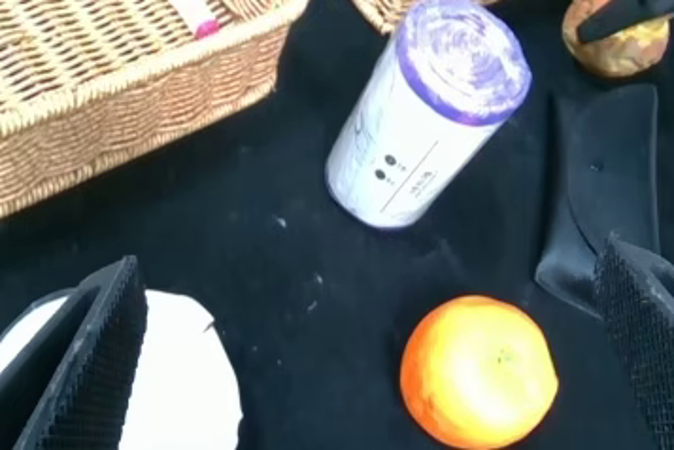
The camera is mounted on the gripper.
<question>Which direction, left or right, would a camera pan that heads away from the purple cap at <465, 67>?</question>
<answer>left</answer>
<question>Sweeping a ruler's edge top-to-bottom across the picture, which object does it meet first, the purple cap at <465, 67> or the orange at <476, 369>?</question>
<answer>the purple cap</answer>
